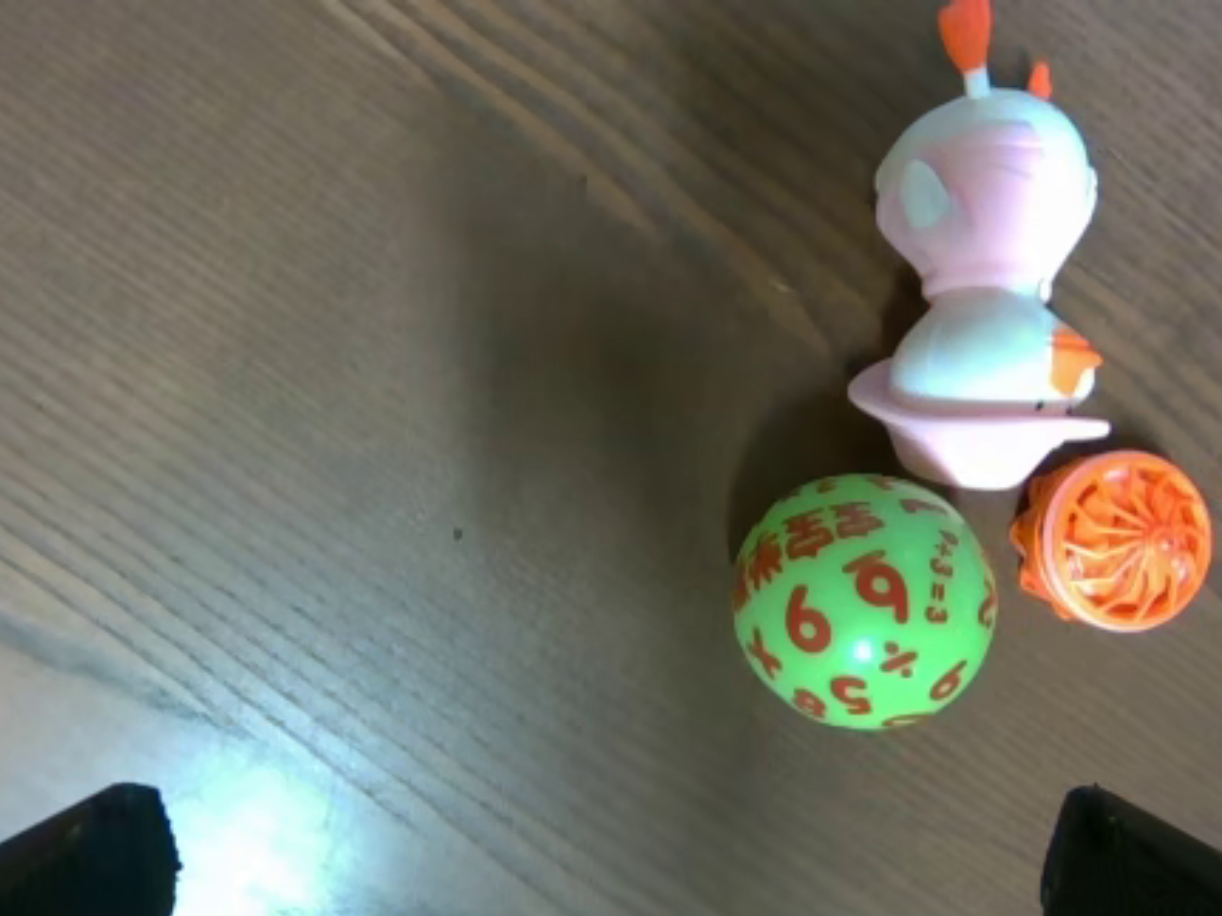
### If the pink-and-white duck-like toy swapped spots with whatever lies at the centre of the frame, would the centre item head left or right?
Right

### Taking horizontal pixel position as a number rising toward the right, does the orange disc score lower than the green ball?
No

### If this image were mirrored top-to-bottom, would the green ball then be to the right or left of the orange disc?
Left

### A scanner reads this picture one horizontal line at a time, beginning with the top line. Which of the pink-and-white duck-like toy or the green ball does it reach first?
The pink-and-white duck-like toy

